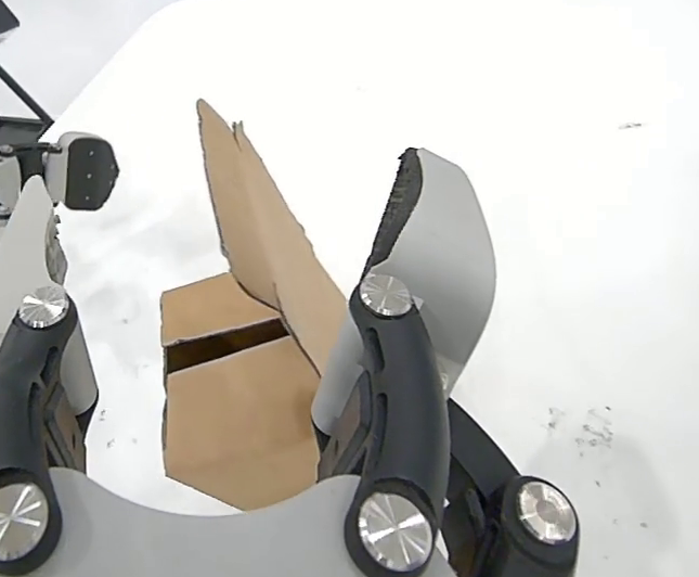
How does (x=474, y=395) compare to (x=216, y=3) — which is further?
(x=216, y=3)

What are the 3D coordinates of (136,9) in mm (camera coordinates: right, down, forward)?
(-986, -1250, 2073)

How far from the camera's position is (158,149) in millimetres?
448

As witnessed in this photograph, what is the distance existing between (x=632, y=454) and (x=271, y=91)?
345 millimetres

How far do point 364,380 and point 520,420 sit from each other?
0.193 meters

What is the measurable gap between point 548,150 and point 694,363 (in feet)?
0.423

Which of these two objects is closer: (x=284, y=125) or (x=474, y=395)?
(x=474, y=395)

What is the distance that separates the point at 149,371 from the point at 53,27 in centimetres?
291.4

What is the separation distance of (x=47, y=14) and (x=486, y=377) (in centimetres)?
332.7

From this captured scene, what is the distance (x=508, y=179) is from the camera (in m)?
0.319

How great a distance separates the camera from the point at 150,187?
425 mm

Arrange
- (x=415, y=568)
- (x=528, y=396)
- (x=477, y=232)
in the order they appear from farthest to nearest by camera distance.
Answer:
(x=528, y=396) → (x=477, y=232) → (x=415, y=568)

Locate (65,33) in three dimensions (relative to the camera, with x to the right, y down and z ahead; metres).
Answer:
(-1.476, -1.278, 2.269)

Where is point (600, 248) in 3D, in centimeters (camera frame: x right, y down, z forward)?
(11.7, -1.8, 28.5)

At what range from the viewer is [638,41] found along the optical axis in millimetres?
335

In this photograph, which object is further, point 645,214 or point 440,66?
point 440,66

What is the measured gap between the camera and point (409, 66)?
39.2cm

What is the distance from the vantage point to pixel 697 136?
0.296 metres

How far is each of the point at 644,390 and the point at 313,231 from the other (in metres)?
0.188

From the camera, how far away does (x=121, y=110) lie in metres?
0.508

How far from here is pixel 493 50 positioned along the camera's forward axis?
1.220 ft

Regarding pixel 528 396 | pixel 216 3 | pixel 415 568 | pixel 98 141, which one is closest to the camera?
pixel 415 568

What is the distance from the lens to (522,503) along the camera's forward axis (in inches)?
3.31
